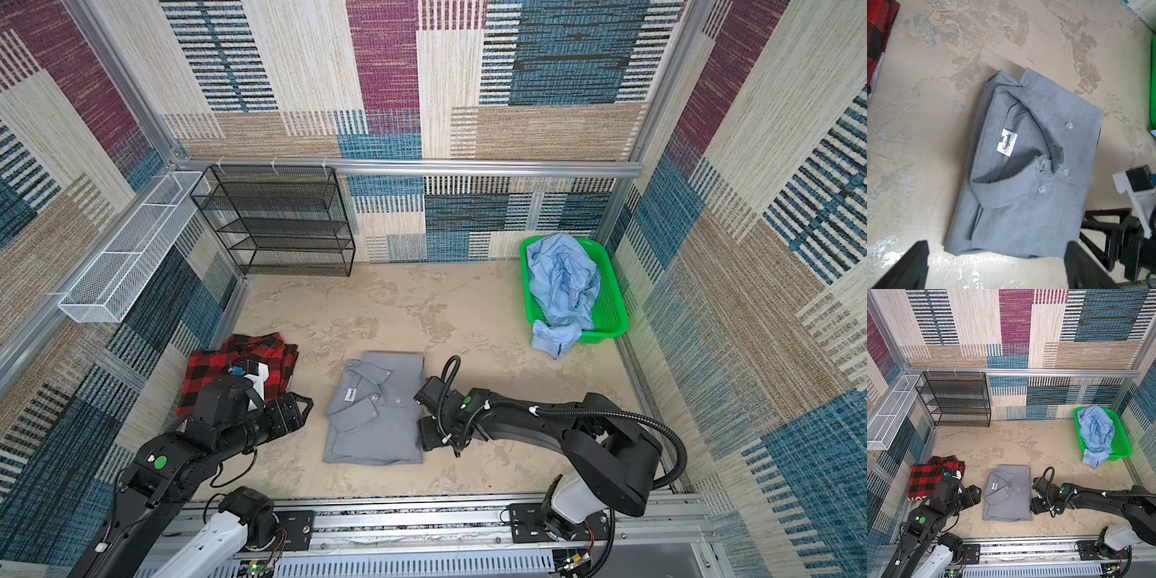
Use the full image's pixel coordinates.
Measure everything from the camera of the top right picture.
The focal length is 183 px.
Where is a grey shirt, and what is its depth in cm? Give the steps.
Position in the image: (1027, 173)
Edge pixels: (1007, 255), (1050, 80)
Size in the image = √((1050 - 1007)² + (255 - 80)²) = 180 px
Real size ≈ 25.6 cm
Depth = focal length × real size / size in the image = 183 × 25.6 / 180 = 26.0 cm
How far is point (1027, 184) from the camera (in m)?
0.256
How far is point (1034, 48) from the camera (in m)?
0.367
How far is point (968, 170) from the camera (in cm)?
25.6
